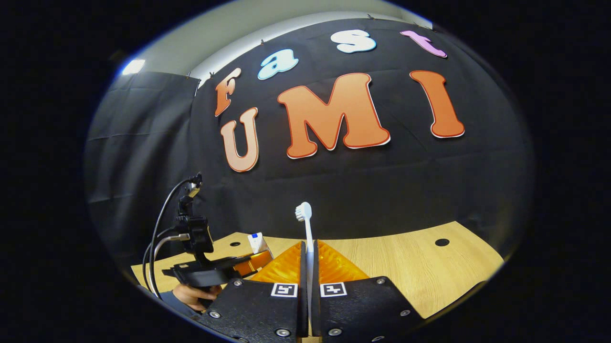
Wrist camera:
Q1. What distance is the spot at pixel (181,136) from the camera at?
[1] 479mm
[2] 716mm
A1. [2]

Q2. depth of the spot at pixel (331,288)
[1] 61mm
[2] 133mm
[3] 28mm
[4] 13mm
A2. [1]

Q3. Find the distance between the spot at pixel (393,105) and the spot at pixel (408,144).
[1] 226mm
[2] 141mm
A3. [2]

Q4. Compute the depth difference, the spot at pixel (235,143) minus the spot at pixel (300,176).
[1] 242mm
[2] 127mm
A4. [2]

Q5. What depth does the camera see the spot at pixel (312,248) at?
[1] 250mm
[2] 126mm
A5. [2]

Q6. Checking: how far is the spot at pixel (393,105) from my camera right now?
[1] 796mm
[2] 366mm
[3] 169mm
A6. [2]

